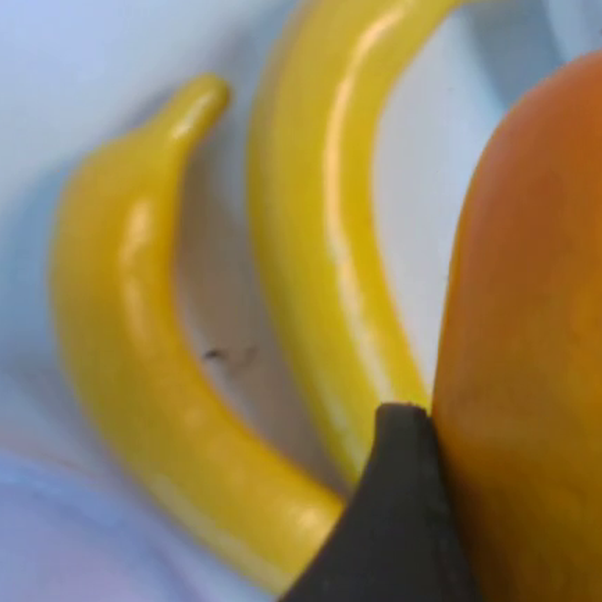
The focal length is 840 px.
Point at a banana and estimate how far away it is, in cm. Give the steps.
Pixel: (242, 499)
Edges: (121, 138), (238, 567)
Span in pixels = √((238 − 121)² + (567 − 138)²) = 445 px
Physical span ≈ 12.8 cm
Distance = focal length × physical span ÷ span in pixels = 840 × 12.8 ÷ 445 = 24.2 cm
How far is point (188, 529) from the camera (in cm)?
23.5
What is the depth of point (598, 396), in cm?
8.2
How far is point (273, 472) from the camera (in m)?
0.23
